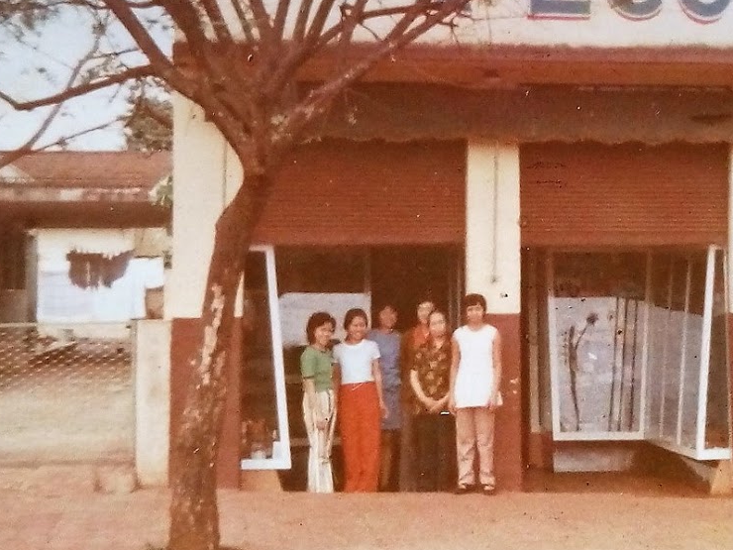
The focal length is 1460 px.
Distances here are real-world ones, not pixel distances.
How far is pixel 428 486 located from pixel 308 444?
1179 millimetres

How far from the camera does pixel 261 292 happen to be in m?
13.0

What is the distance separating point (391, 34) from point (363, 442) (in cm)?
398

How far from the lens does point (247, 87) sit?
9.66m

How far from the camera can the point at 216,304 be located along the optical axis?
9.58m

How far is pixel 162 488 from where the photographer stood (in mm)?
12354

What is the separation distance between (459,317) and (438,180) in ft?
4.88

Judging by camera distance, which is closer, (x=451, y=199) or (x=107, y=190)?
(x=451, y=199)

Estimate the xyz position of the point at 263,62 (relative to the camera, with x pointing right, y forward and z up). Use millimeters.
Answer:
(-672, 9741, 1400)

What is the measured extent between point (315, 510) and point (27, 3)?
4.94 m

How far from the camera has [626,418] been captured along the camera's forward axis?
14110mm

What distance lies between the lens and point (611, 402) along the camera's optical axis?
14.1 meters

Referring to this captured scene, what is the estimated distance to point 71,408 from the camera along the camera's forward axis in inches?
500

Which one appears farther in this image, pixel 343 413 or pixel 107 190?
pixel 107 190

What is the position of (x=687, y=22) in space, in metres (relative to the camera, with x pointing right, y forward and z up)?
(2.82, 12.62, 2.22)

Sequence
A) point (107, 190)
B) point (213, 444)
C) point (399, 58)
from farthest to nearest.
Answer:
point (107, 190), point (399, 58), point (213, 444)

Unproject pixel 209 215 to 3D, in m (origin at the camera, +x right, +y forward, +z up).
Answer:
(-1.31, 12.46, 0.50)

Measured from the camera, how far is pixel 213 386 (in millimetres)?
9584

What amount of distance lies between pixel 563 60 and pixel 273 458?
13.8 feet

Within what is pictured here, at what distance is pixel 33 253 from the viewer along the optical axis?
26.8 meters

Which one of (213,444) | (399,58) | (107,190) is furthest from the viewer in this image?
(107,190)

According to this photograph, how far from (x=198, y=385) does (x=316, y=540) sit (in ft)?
5.25

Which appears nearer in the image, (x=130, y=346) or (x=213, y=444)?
(x=213, y=444)
